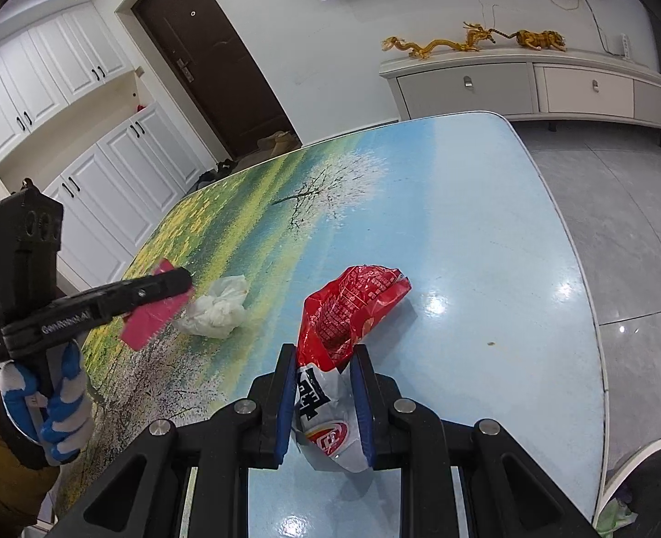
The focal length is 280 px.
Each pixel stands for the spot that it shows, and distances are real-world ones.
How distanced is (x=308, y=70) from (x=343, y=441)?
1.522 meters

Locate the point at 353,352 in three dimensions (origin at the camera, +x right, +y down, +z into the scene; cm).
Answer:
(0.9, 3.3, 10.9)

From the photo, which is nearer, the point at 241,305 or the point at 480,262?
the point at 480,262

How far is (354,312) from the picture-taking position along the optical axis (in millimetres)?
124

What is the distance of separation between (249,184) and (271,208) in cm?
10.7

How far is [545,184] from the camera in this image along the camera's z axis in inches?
6.15

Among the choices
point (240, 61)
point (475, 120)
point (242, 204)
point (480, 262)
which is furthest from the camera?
point (240, 61)

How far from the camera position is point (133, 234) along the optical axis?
158.2 centimetres

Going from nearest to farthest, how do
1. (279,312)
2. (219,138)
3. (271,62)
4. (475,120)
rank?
1. (279,312)
2. (475,120)
3. (271,62)
4. (219,138)

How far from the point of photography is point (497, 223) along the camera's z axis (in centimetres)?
15.5

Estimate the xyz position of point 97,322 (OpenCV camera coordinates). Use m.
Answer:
(-0.130, 0.028, 0.116)

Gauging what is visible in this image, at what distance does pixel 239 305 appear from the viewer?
0.188 meters

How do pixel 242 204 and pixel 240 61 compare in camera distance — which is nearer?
pixel 242 204

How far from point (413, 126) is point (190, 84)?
7.989 feet

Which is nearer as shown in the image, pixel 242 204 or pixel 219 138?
pixel 242 204

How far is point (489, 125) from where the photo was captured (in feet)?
0.767

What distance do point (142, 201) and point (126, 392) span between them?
1.957m

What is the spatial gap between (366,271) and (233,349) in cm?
10.7

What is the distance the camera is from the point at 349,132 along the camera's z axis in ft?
4.671

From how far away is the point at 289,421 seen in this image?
8.1 centimetres

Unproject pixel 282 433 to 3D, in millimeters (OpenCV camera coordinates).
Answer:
(-14, 48, 72)

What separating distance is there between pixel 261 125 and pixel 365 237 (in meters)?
2.276

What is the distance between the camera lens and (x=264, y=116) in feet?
6.562
